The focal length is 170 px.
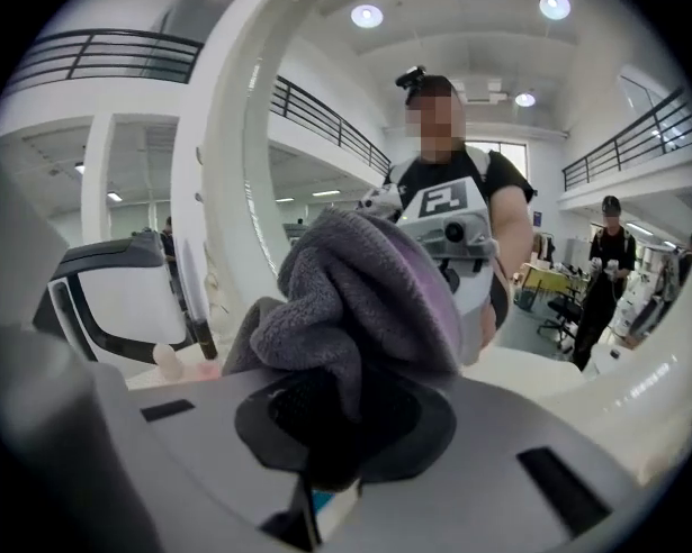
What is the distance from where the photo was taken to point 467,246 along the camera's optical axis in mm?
119

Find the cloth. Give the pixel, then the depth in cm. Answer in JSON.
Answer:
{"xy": [356, 300], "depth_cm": 8.8}

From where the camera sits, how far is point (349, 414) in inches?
3.60

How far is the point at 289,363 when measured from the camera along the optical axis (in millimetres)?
76

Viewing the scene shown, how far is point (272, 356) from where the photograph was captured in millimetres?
72

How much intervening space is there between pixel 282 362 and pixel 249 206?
0.14m

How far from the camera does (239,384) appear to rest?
0.06 metres

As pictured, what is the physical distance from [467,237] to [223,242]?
19.9 centimetres

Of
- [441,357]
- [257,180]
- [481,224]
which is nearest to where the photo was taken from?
[441,357]

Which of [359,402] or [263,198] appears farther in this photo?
[263,198]

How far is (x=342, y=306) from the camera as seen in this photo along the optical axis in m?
0.09

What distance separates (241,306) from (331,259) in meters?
0.08

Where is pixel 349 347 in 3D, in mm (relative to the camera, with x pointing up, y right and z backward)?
(-39, 2, -90)

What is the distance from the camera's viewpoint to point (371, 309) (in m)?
0.09

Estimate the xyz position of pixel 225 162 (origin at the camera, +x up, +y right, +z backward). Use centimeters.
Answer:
(11.0, -11.7, -12.6)

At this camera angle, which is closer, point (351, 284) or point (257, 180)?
point (351, 284)

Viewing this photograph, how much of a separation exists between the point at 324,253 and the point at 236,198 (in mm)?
116

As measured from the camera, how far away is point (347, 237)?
0.285 feet

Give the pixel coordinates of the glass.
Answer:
(546,266)
